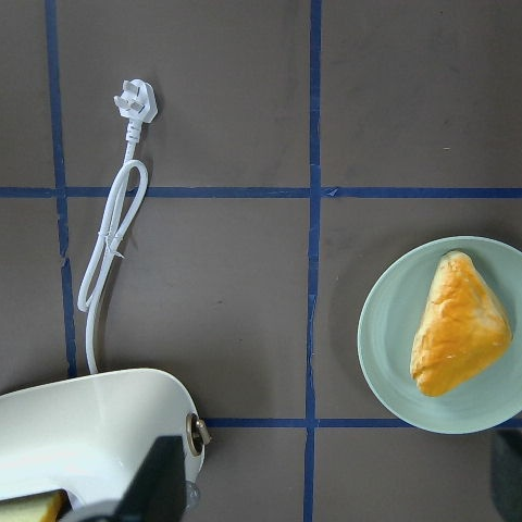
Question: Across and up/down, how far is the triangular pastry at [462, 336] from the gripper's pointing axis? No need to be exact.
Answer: right: 14 centimetres / down: 4 centimetres

